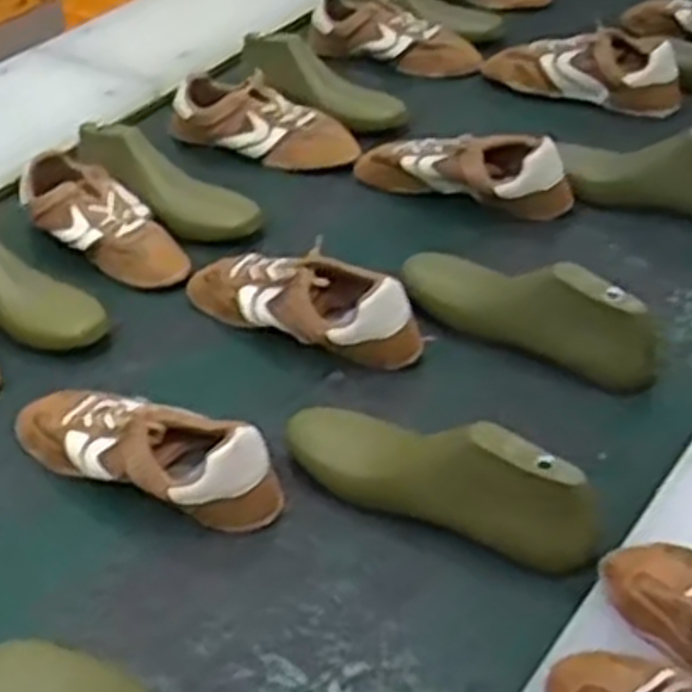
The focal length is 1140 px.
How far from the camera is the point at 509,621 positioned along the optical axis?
32.77 inches

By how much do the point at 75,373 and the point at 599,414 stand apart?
1.636 ft

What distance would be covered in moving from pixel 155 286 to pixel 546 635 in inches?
22.64

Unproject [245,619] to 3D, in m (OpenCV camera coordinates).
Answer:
(-0.075, 0.203, 0.857)

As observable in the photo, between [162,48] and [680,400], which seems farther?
[162,48]

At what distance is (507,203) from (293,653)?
0.62 meters

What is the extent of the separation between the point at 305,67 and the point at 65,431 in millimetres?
687

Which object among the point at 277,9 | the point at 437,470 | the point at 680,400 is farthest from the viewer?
the point at 277,9

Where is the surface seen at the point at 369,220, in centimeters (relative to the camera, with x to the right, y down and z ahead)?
(2.7, -15.1, 136.1)

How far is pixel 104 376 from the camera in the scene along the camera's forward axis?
110.9 centimetres

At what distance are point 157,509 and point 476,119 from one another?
89.8cm

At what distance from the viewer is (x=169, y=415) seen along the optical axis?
0.92 m

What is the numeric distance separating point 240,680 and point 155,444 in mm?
198

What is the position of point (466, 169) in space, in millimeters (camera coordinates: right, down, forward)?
(133, -197, 1268)

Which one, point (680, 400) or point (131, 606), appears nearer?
point (131, 606)

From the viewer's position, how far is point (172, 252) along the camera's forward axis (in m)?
1.23

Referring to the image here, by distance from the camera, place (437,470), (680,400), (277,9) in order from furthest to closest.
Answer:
1. (277,9)
2. (680,400)
3. (437,470)

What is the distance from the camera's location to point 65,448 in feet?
3.10

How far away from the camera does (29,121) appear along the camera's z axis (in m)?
1.48

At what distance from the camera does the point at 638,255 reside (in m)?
1.23

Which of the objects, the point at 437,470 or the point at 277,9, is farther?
the point at 277,9

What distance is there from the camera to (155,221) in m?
1.26

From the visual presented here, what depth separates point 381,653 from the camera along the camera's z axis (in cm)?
82.0
